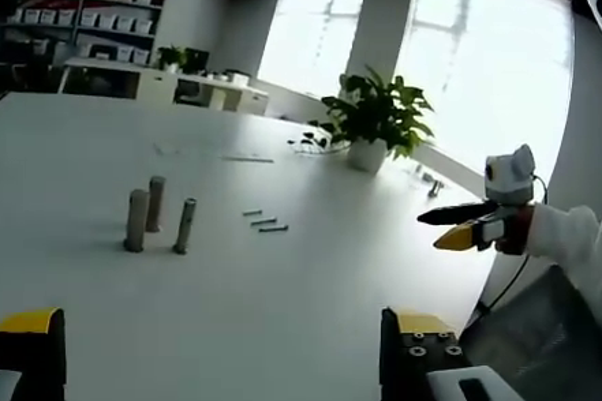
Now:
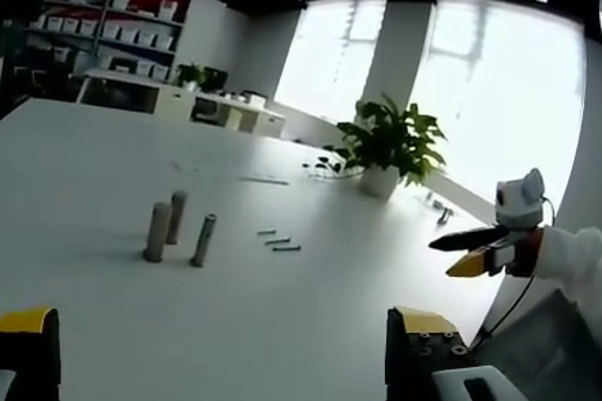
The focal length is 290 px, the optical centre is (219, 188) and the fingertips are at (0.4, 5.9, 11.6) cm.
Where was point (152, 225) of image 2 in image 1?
[131, 213]
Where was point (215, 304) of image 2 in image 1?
[201, 293]
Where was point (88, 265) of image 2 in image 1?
[70, 259]
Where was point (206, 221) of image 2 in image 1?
[186, 206]
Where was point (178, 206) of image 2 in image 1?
[156, 192]
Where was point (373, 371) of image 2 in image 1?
[367, 352]
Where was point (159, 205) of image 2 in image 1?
[136, 192]
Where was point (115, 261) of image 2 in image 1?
[99, 252]
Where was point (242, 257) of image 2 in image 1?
[227, 240]
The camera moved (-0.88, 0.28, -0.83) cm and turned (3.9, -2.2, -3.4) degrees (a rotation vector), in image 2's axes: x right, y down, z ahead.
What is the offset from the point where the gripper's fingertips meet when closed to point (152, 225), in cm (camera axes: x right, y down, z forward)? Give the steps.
Same point in image 1: (131, 213)
Lens distortion: small
Corrected for the turn = (131, 213) rotated by (-3.9, 2.2, 3.4) degrees = (141, 228)
Disparity in x = 141 - 152 = -11 px
Pixels from centre = 141 - 219 = -78 px
Depth = (focal length × move right - pixels from centre × move ahead) / disparity = (290 × (-0.88) - (-78) × (-0.83)) / (-11) = (-255.2 - 64.74) / (-11) = -319.94 / (-11) = 29.1 cm
Right of the camera ≈ -6.8 cm
Down from the camera ≈ 3.9 cm
From the fingertips = (right, down, depth) - fingertips = (-6.8, 3.9, 29.1) - (0.4, 5.9, 11.6) = (-7.2, -2.0, 17.5) cm
Would the fingertips close on that exact spot? no
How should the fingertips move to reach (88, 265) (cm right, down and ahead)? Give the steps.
Same point in image 1: (70, 259)
Lens distortion: too large to triangulate
Estimated depth ≈ 26.7 cm
Right of the camera ≈ -13.4 cm
Down from the camera ≈ 7.9 cm
From the fingertips = (right, down, depth) - fingertips = (-13.4, 7.9, 26.7) - (0.4, 5.9, 11.6) = (-13.8, 2.0, 15.1) cm
Would the fingertips close on that exact spot? no
